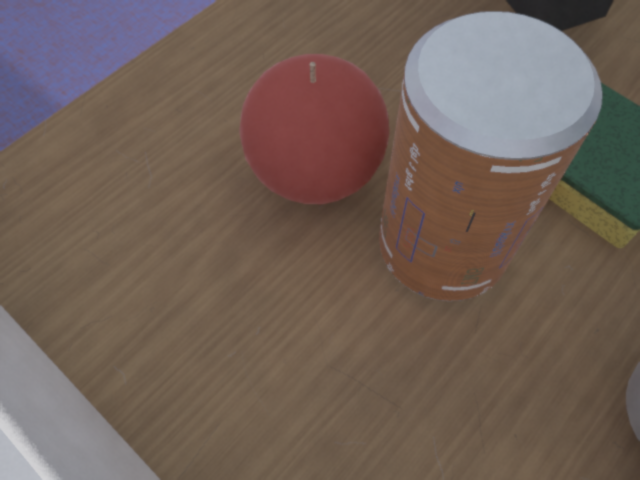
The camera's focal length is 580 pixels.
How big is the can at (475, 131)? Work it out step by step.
True span: about 12.9 cm
Edge pixels: (391, 272), (541, 22)
Span in the image = sqrt((541 - 391)^2 + (272 - 22)^2) = 292 px
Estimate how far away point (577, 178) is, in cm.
29.1
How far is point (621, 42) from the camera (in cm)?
37.1
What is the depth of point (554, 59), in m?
0.198
